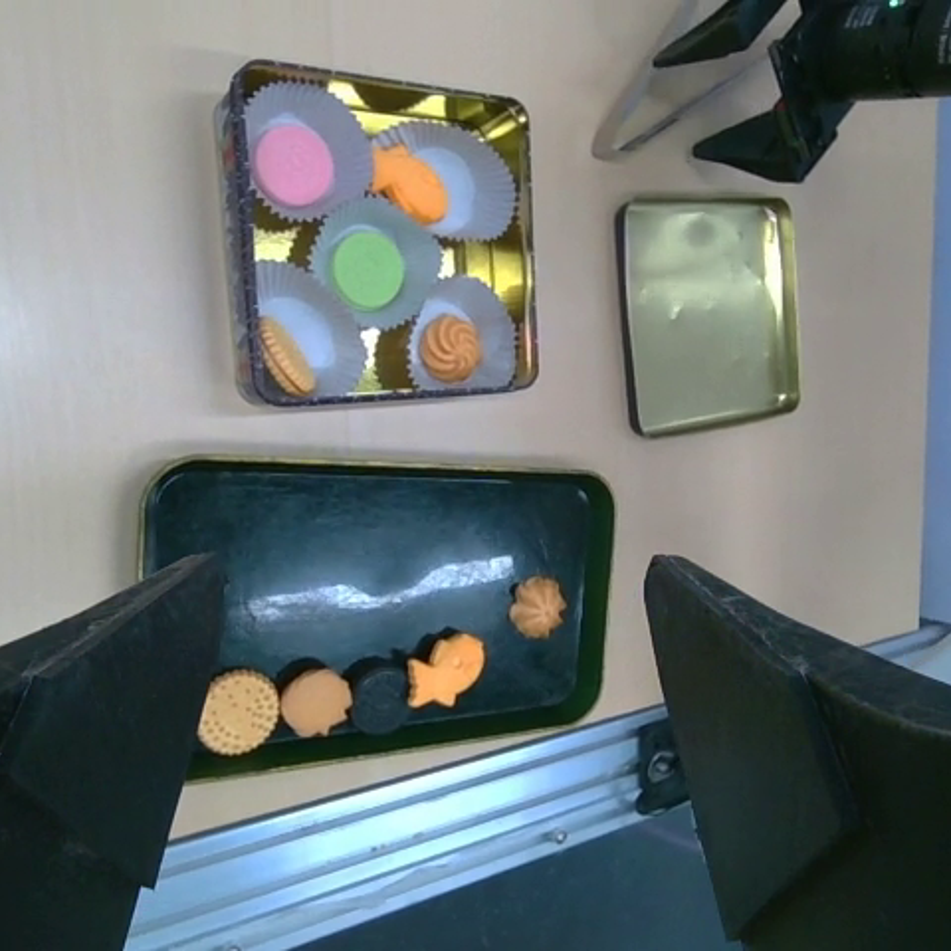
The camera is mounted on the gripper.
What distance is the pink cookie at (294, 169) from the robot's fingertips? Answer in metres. Approx. 0.343 m.
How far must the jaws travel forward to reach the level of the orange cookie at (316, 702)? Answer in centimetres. Approx. 10.8 cm.
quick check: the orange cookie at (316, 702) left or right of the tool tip Left.
